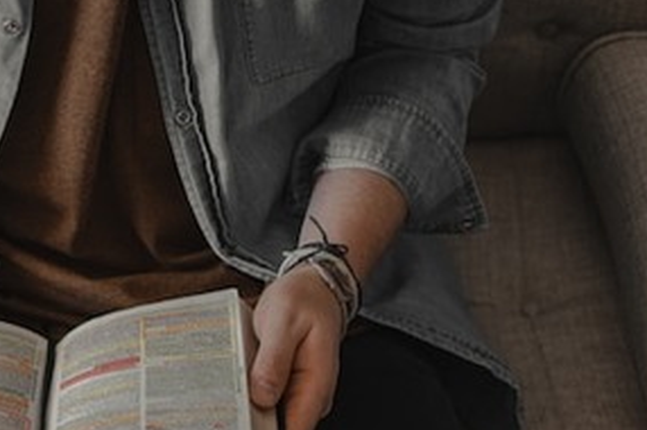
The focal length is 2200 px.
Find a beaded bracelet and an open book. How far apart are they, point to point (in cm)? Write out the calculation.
Beaded bracelet: at (329, 270), depth ≈ 138.0 cm
Open book: at (59, 422), depth ≈ 131.1 cm
Difference in the image plane ≈ 19.4 cm
Depth difference = 138.0 - 131.1 = 6.9 cm
Straight-line distance = √(difference in the image plane² + depth difference²) = √(19.4² + 6.9²) = 20.6 cm
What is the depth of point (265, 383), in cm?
129.8
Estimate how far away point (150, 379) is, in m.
1.306
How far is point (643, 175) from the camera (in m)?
1.543
